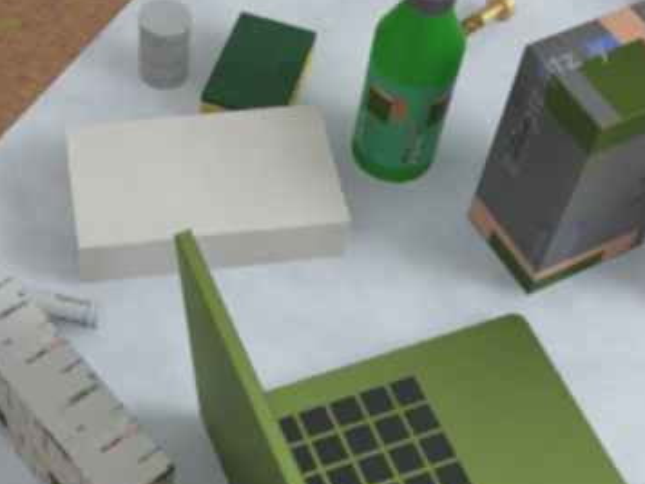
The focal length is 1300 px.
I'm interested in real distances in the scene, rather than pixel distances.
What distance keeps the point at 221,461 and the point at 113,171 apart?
197 mm

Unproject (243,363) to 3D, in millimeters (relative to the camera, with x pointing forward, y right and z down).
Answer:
(548, -33, 51)

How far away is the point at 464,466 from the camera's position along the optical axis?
73.7 cm

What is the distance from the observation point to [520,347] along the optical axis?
0.787m

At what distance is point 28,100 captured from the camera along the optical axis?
6.010 ft

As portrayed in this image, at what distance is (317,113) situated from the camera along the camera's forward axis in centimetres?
83.9

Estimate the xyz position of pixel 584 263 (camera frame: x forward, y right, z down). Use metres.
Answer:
(0.830, 0.161, 0.013)

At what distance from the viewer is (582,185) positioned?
73.7cm

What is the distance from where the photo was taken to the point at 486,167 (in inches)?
31.85

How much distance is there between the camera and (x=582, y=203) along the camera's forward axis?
75.6cm

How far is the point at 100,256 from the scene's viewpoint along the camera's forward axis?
0.770 m

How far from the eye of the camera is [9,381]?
2.113 feet

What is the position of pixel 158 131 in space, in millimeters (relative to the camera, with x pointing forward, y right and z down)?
(816, -104, -70)
